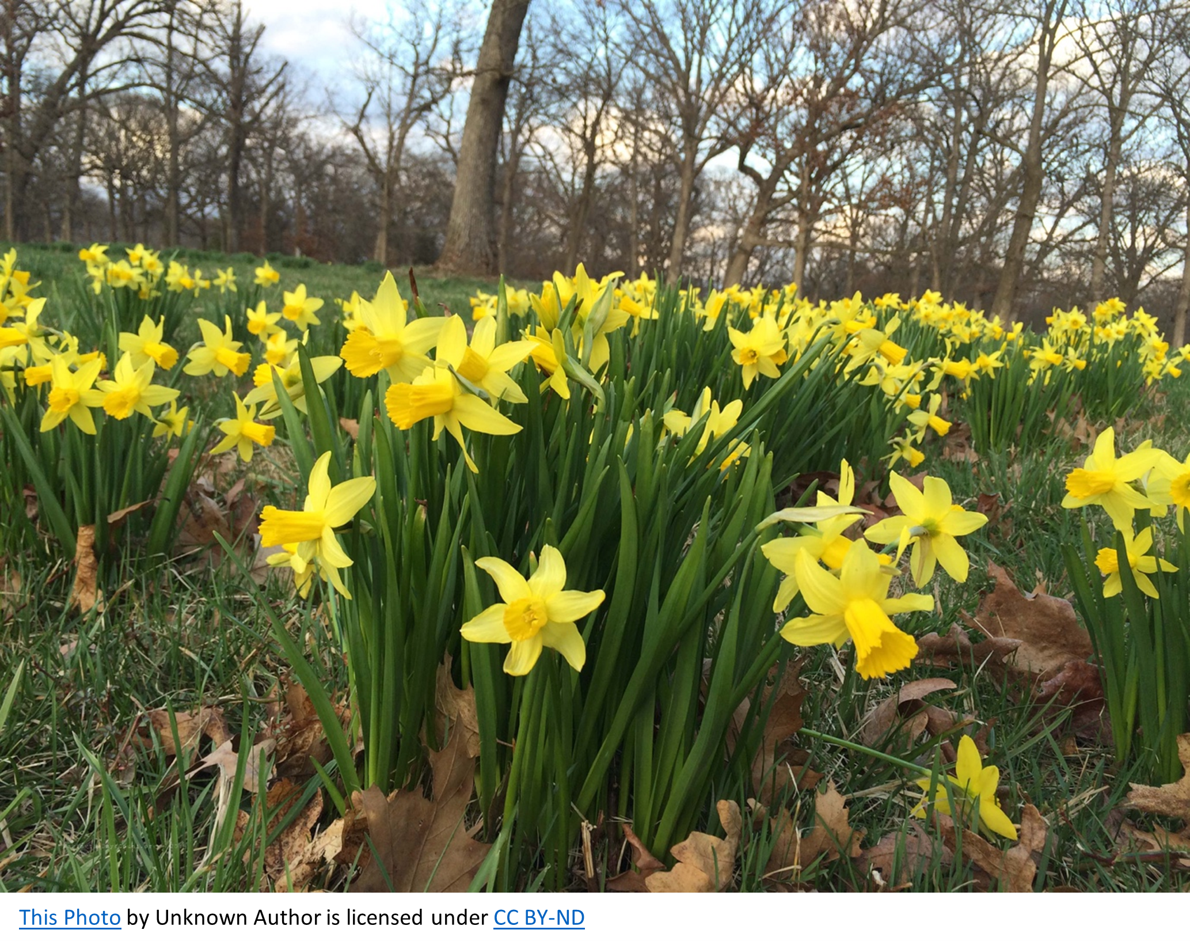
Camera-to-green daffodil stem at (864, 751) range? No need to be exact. ~21 inches
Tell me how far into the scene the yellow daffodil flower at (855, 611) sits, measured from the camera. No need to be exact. ~18 inches
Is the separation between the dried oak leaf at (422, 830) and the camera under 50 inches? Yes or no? yes
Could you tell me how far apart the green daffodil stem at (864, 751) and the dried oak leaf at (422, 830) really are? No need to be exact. ~10 inches
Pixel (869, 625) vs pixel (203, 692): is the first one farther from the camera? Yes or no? no
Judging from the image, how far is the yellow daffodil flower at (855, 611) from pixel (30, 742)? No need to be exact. ~22 inches
